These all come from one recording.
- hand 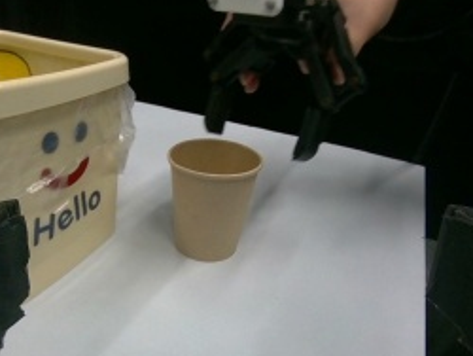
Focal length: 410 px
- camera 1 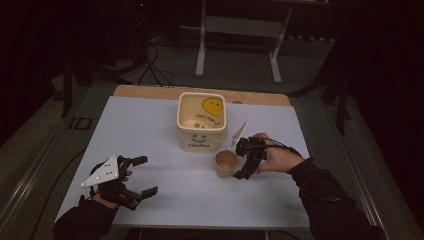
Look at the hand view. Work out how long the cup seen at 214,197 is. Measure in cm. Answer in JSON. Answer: {"answer_cm": 10.1}
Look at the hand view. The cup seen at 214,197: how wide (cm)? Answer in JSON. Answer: {"answer_cm": 5.8}
